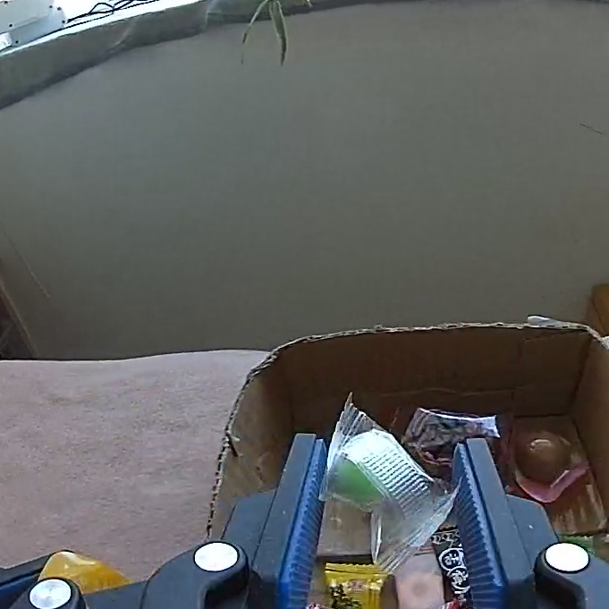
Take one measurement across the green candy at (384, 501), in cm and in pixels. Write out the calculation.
Physical span ≈ 2.8 cm
Edge pixels: (330, 453), (427, 538)
Span in the image = √((427 − 330)² + (538 − 453)²) = 129 px
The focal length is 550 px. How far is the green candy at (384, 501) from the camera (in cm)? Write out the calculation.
Depth = focal length × physical span ÷ span in the image = 550 × 2.8 ÷ 129 = 11.9 cm
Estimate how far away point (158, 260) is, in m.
0.765
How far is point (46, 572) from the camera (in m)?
0.105
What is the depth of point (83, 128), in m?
0.632
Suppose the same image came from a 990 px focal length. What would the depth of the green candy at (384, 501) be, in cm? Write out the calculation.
Depth = focal length × physical span ÷ span in the image = 990 × 2.8 ÷ 129 = 21.5 cm
